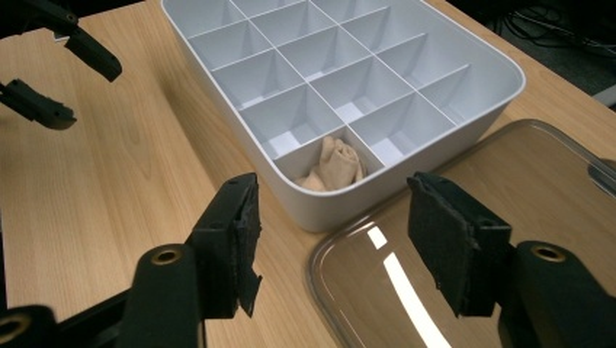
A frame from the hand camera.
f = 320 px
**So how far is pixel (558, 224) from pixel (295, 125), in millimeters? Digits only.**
259

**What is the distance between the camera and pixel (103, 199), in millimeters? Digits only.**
291

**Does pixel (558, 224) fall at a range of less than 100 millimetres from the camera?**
No.

